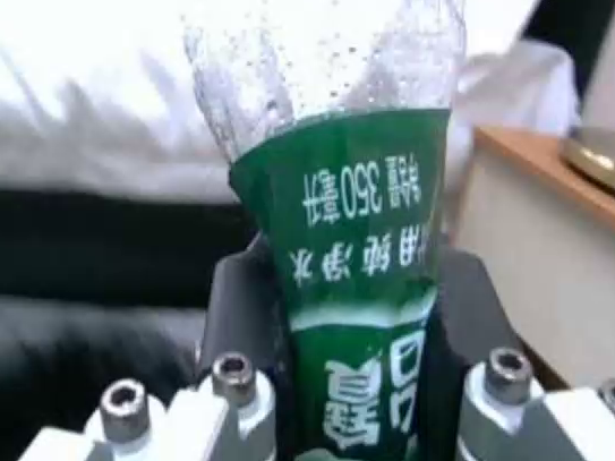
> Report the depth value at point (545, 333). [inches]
27 in
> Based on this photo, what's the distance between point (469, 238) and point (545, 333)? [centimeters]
16 cm
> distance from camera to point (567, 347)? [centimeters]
66 cm
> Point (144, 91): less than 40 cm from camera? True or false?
false
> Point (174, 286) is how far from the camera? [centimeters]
73 cm
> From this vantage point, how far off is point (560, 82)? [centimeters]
99 cm
